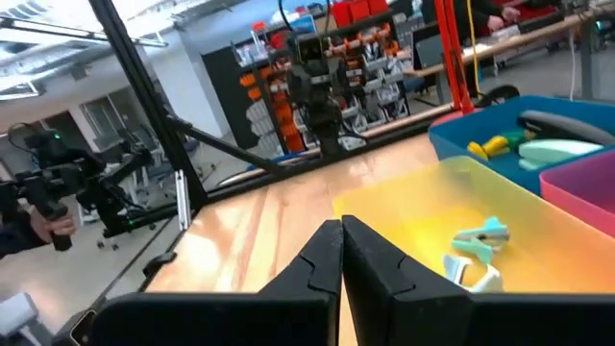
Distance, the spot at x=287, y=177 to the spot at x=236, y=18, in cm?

463.6 centimetres.

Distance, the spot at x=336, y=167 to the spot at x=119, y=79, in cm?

482.5 centimetres.

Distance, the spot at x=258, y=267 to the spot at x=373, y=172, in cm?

30.6 centimetres.

